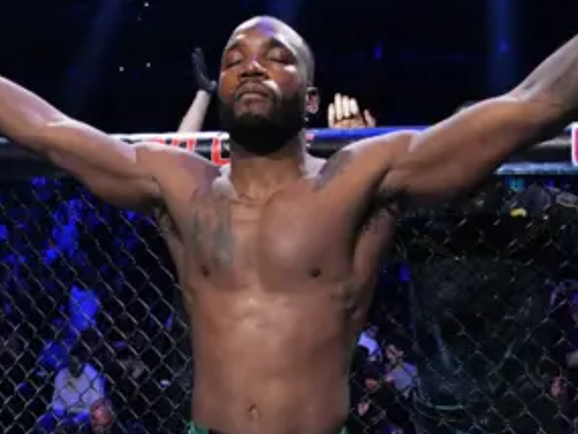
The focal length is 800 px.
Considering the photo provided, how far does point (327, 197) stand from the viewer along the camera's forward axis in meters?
1.50

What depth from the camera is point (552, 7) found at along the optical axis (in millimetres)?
9929

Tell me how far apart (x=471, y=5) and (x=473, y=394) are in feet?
30.1

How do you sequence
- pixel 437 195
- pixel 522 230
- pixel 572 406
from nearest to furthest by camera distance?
pixel 437 195, pixel 522 230, pixel 572 406

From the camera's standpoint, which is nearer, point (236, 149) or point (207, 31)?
point (236, 149)

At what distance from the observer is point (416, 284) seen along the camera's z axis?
2.17 m

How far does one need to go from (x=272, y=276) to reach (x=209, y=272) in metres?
0.14

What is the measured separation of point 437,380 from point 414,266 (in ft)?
1.05

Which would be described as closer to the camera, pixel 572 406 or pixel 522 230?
pixel 522 230

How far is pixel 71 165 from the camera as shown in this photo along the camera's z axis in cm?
171

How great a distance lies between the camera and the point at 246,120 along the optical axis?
1505 millimetres

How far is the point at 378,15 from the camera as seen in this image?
1100cm

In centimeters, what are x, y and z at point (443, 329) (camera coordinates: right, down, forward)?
(42, 30, 214)

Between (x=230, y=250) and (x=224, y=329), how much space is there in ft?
0.49

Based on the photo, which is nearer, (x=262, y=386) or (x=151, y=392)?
(x=262, y=386)

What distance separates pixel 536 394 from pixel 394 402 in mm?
1982

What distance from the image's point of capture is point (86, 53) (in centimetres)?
1256

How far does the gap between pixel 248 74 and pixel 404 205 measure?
1.27 ft

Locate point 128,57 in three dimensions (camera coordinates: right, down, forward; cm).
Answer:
(-247, -248, 1280)

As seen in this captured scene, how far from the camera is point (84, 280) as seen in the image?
510cm

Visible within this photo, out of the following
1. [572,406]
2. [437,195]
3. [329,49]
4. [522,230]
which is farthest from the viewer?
[329,49]

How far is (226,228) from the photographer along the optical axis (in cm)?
156

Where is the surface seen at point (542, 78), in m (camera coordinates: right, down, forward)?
(0.44, -0.24, 1.37)
